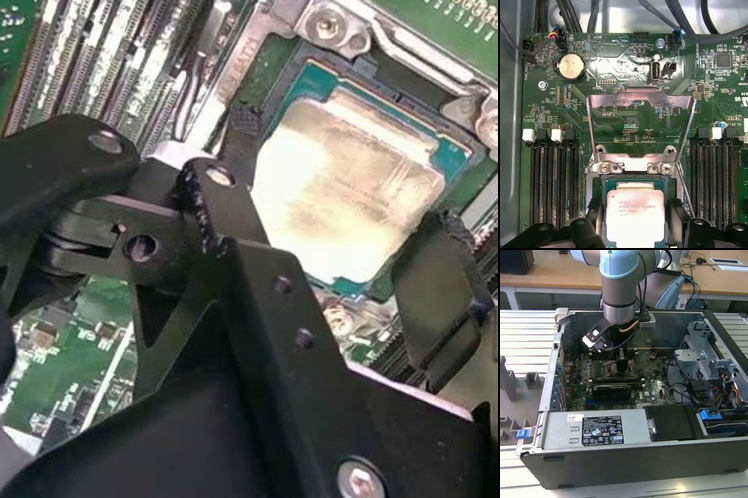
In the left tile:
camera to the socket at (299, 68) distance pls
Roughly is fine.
134 mm
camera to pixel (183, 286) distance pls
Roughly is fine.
111 mm
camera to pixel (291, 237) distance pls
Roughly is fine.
155 mm
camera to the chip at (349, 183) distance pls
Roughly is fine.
144 mm
